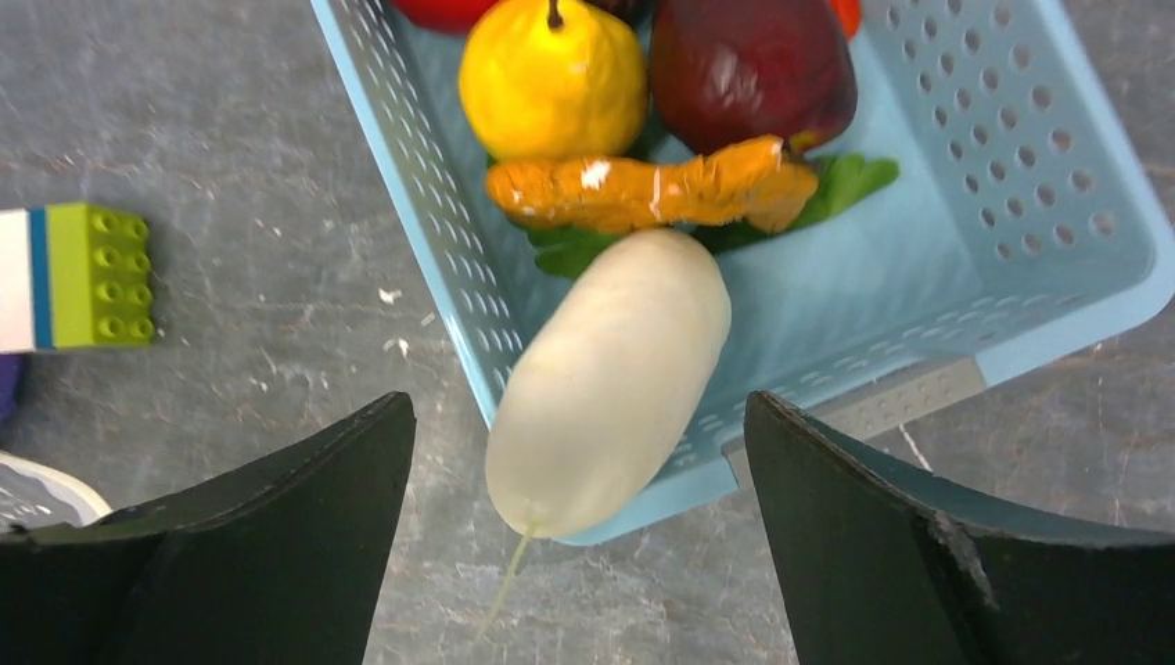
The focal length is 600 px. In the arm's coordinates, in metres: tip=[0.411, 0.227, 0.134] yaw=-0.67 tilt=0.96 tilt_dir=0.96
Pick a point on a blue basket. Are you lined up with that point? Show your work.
Blue basket: pixel (996, 263)
Where the gripper would land if lowered straight down: (582, 399)
Gap right in the image ≈ 0.160 m
Gap up in the image ≈ 0.050 m
Image right, in the arm's axes = (cos(yaw), sin(yaw)) = (cos(-0.67), sin(-0.67)) = (0.784, -0.621)
Image up, in the arm's axes = (-sin(yaw), cos(yaw)) = (0.621, 0.784)
Move = gap right × image right + gap up × image up = 0.160 × (0.784, -0.621) + 0.050 × (0.621, 0.784) = (0.156, -0.060) m
Goal = tip + move = (0.411, 0.227) + (0.156, -0.060) = (0.567, 0.167) m
Distance to move = √(0.156² + (-0.060)²) = 0.167 m
Lined up (within 0.02 m)? 0.167 ≥ 0.02, so no
